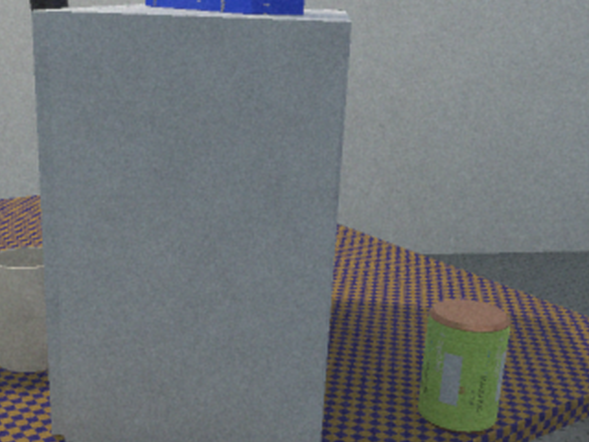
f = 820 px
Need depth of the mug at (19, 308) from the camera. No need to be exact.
Approximately 814 millimeters
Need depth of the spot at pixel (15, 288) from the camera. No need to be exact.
Approximately 808 millimeters
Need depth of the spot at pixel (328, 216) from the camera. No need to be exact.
Approximately 641 millimeters
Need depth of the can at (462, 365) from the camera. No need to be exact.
Approximately 747 millimeters
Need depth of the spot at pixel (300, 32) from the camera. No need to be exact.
Approximately 606 millimeters
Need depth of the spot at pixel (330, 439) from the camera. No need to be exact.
Approximately 743 millimeters
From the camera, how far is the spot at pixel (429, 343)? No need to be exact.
Approximately 769 millimeters
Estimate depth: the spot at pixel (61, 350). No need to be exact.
Approximately 683 millimeters
